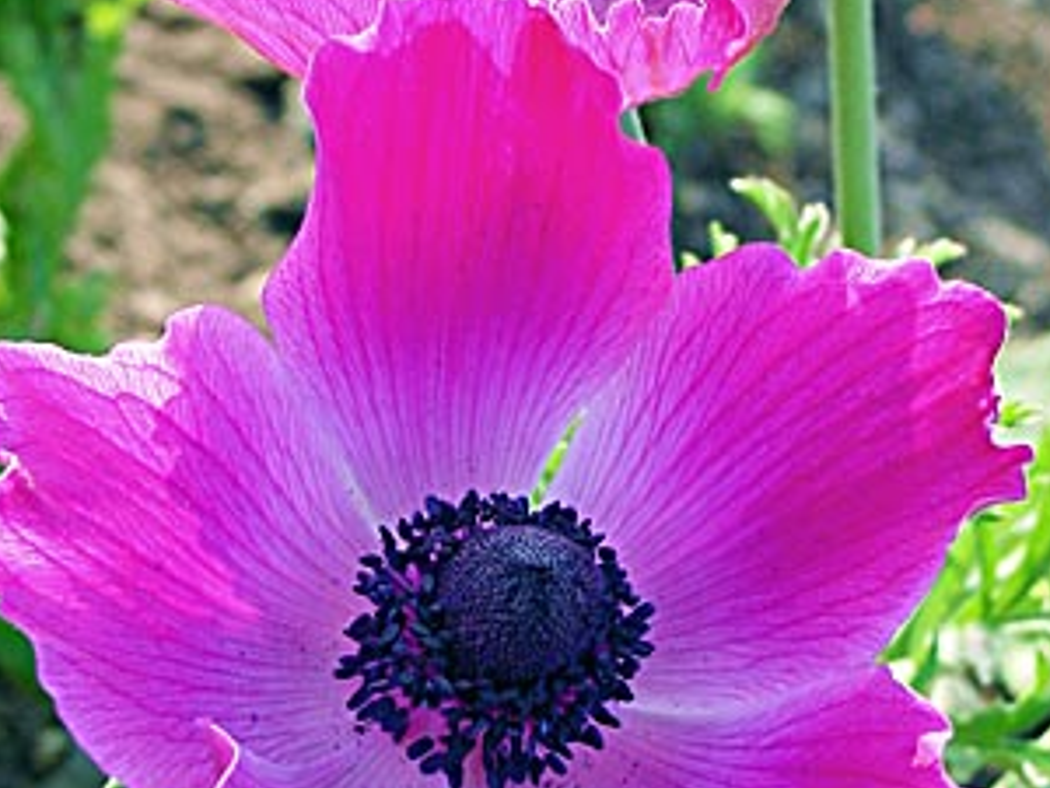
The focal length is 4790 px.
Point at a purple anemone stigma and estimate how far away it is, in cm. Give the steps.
Location: (495, 639)
Opposite edges: (337, 667), (652, 611)
Size in the image = √((652 - 337)² + (667 - 611)²) = 320 px
Actual size ≈ 2.3 cm
Distance from the camera = focal length × actual size / size in the image = 4790 × 2.3 / 320 = 34.4 cm
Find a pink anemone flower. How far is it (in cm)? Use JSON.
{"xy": [516, 551], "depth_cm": 34.2}
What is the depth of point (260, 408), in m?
0.343
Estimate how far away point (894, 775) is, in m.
0.326
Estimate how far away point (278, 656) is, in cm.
34.5
